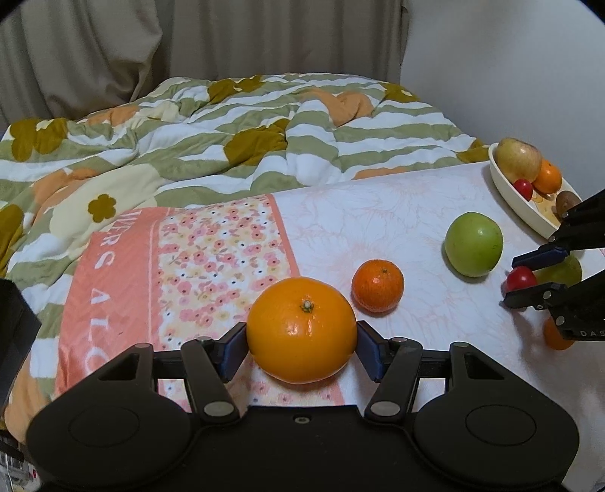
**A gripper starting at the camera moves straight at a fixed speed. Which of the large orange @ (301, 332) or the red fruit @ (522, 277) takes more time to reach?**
the red fruit

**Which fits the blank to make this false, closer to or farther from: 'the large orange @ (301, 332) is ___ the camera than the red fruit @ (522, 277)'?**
farther from

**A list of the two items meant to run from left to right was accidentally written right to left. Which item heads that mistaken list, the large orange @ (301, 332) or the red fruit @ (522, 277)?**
the red fruit

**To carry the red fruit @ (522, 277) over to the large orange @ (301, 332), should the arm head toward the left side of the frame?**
yes

